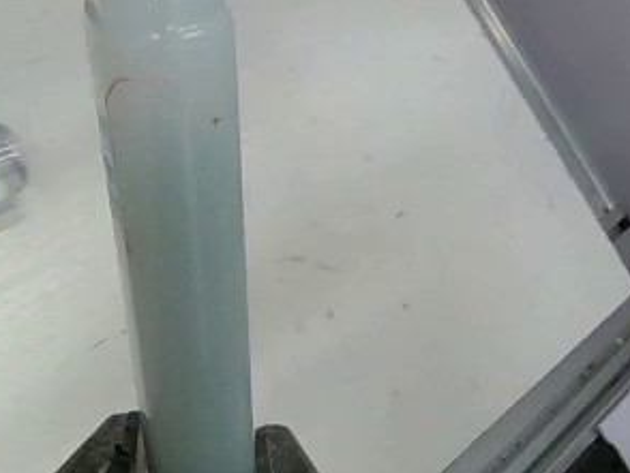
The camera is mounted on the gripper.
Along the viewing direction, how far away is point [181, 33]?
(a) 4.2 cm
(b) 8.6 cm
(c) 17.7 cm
b
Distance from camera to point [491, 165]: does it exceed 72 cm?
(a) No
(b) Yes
a
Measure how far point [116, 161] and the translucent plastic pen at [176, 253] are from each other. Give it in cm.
1.2 cm
